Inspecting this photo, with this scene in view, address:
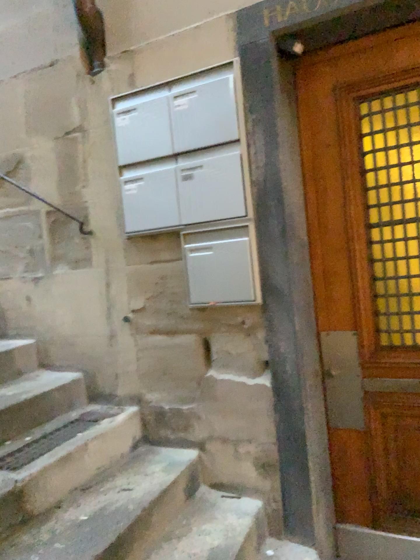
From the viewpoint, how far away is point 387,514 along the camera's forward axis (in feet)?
6.32

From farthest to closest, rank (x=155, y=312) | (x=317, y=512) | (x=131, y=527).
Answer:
(x=155, y=312), (x=317, y=512), (x=131, y=527)

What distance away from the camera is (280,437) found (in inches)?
73.0

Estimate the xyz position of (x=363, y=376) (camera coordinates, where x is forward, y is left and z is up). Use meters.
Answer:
(1.92, -0.63, -0.42)

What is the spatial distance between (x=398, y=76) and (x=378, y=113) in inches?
5.7

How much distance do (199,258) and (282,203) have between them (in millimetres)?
415

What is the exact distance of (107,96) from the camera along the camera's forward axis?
2.21 metres

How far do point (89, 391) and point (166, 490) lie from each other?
72 cm

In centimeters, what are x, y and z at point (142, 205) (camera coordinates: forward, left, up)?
(210, 30, 31)

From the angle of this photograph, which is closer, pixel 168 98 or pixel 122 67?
pixel 168 98

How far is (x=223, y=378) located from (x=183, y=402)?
0.79ft

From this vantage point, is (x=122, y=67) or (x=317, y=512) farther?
(x=122, y=67)

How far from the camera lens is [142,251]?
7.04 feet

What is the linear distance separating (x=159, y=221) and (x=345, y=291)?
0.84 m

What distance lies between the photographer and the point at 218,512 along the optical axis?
180 cm

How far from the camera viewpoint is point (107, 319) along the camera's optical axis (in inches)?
88.0

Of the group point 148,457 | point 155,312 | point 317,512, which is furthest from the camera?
point 155,312

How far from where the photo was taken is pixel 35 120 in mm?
2422

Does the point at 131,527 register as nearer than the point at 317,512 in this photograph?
Yes

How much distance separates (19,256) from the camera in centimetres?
255

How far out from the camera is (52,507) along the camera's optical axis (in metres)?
1.60

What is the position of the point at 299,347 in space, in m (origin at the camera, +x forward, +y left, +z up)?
(1.85, -0.36, -0.29)

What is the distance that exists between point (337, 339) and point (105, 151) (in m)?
1.34
